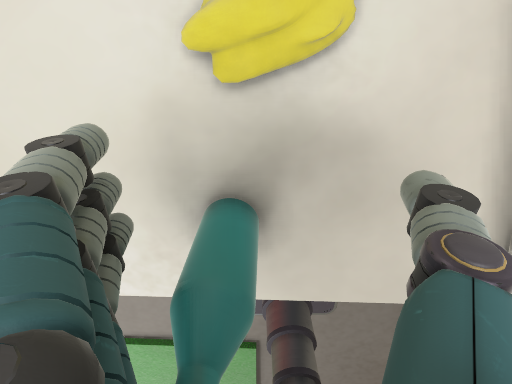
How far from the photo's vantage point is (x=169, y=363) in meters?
1.882

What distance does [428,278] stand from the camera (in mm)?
111

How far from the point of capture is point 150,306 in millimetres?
1694

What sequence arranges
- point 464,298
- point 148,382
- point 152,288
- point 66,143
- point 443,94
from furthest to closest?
point 148,382
point 152,288
point 443,94
point 66,143
point 464,298

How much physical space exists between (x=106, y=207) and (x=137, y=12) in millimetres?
167

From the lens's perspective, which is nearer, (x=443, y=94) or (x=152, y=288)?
(x=443, y=94)

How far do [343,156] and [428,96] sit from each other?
91mm

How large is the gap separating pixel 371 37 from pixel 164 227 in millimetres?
290

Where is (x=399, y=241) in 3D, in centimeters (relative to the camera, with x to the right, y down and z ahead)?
(17.3, 6.0, 32.6)

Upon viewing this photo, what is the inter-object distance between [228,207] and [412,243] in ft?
0.581

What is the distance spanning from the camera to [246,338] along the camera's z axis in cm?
180.9

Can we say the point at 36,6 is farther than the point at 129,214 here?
No

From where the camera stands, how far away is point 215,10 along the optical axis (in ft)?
0.672

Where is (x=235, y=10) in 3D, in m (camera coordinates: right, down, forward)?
(-0.015, -0.136, 0.202)

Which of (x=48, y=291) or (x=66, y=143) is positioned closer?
(x=48, y=291)

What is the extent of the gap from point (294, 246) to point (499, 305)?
0.244m

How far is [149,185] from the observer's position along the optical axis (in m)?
0.302

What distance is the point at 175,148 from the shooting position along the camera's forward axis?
0.281 metres

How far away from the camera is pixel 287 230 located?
324 mm

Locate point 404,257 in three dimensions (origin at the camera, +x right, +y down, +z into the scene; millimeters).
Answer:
(185, 82, 337)

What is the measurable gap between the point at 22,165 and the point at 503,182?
401 millimetres

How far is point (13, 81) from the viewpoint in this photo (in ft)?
0.838

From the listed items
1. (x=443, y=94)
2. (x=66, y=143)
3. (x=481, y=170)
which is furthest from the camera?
(x=481, y=170)
